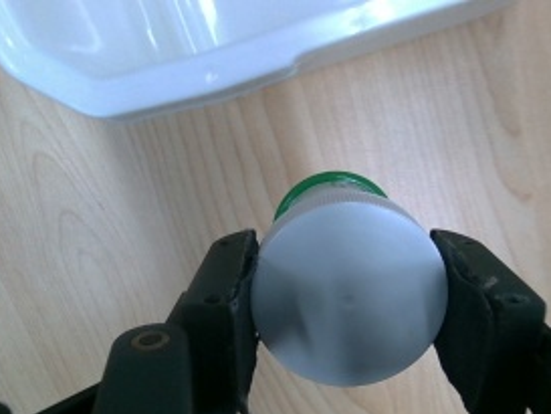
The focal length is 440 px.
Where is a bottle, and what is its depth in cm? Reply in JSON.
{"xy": [348, 281], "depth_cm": 8.6}
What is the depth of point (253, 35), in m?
0.20
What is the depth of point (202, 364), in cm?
7.5
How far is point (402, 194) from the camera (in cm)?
21.8
